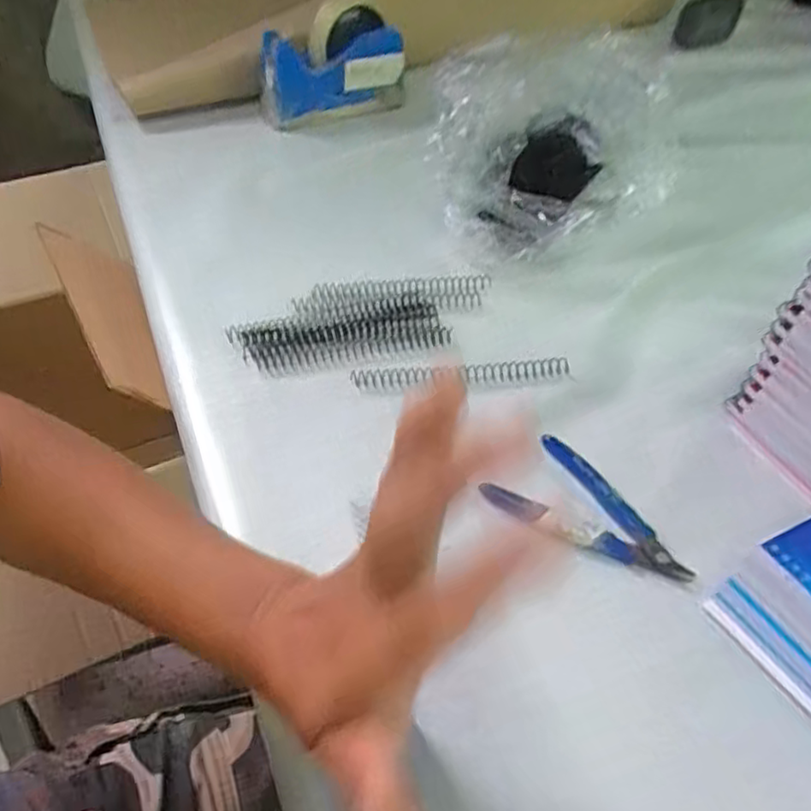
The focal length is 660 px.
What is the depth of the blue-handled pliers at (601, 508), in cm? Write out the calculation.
Opposite edges: (485, 482), (687, 583)
Physical size parallel to the image plane ≈ 13.8 cm
Size in pixels = √((687 - 485)² + (583 - 482)²) = 226 px
Distance = focal length × physical size / size in pixels = 660 × 13.8 / 226 = 40.3 cm
